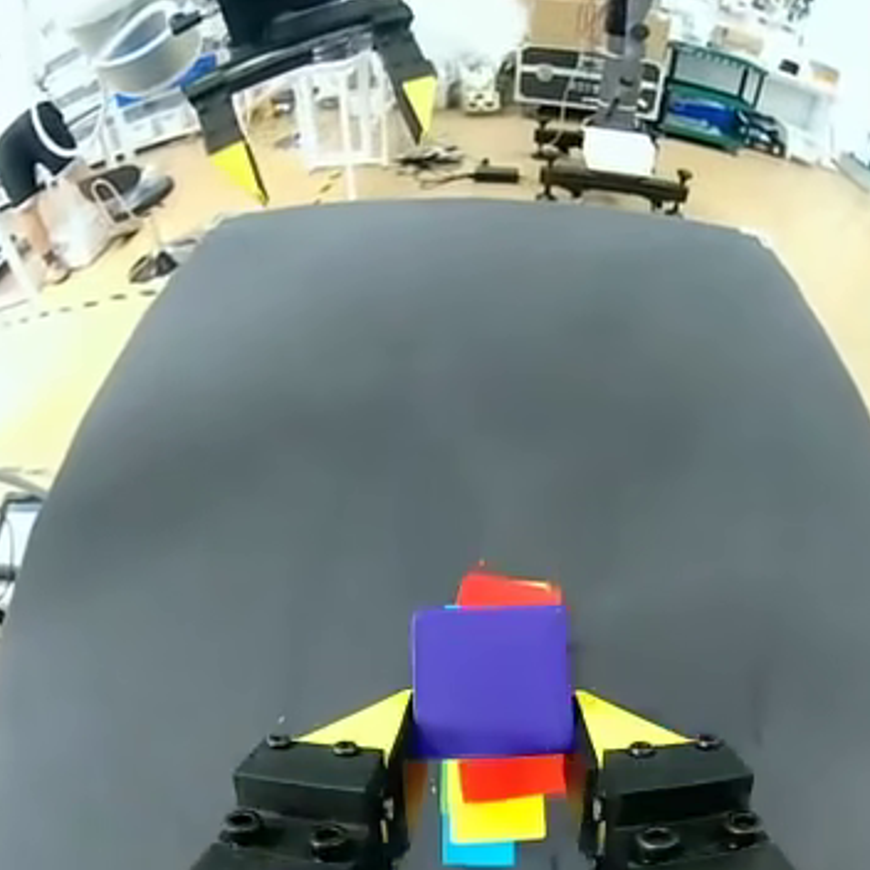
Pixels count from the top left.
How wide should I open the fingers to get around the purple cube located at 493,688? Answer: Something like 29mm.
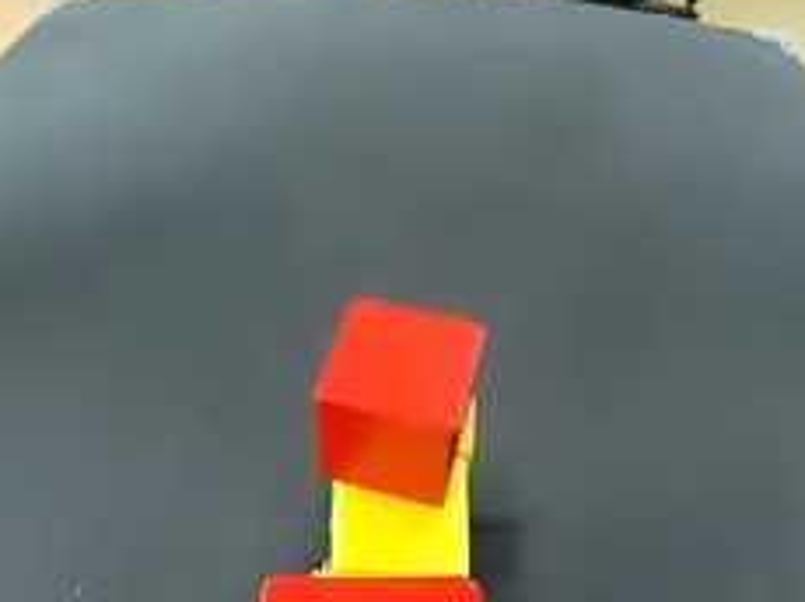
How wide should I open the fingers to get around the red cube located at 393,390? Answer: Something like 30mm.
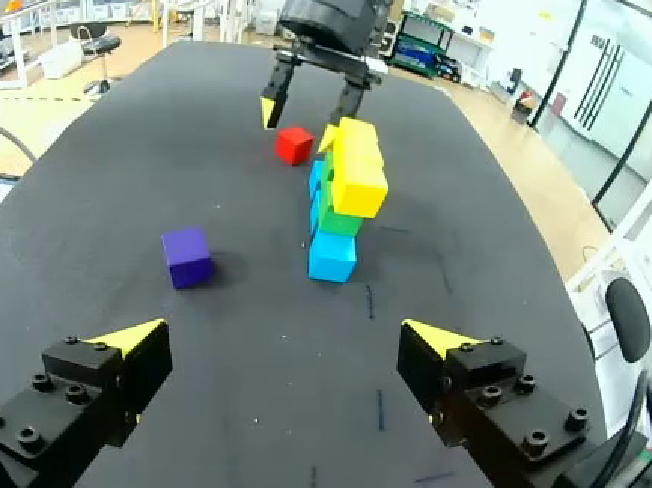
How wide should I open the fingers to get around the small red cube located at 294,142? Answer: Something like 41mm.
